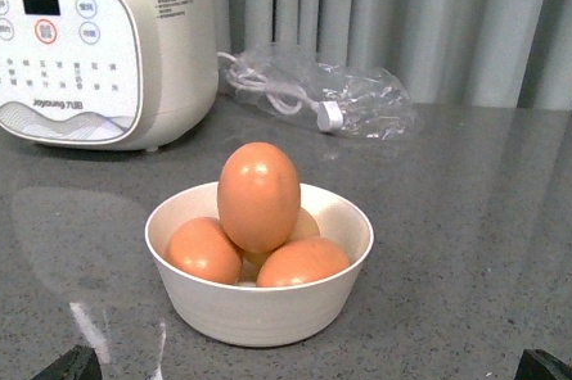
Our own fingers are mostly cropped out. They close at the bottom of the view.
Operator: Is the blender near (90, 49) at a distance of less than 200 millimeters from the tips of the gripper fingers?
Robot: No.
